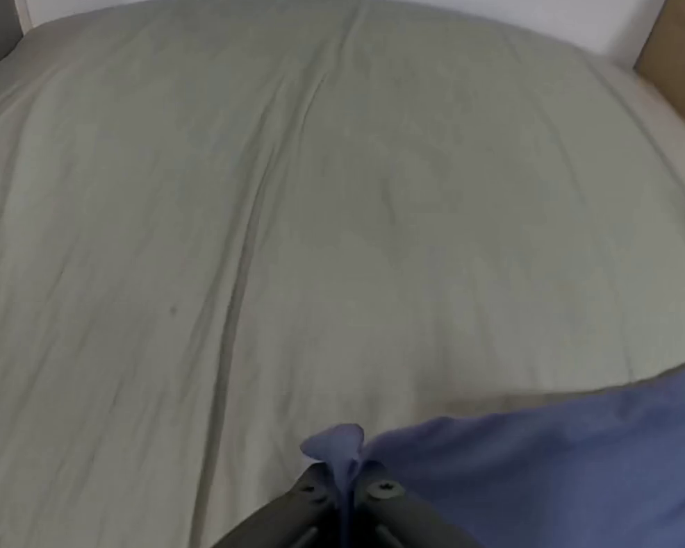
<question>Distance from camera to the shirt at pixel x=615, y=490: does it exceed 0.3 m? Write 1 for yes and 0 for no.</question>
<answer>0</answer>
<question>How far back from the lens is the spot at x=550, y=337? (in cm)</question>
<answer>approx. 22.5 cm</answer>
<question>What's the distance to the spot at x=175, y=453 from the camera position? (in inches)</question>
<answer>approx. 6.4 in</answer>
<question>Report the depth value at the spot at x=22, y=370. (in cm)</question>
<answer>approx. 17.2 cm</answer>
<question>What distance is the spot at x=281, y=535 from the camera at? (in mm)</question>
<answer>approx. 67 mm</answer>
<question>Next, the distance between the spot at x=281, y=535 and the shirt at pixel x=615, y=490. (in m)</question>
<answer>approx. 0.186 m</answer>
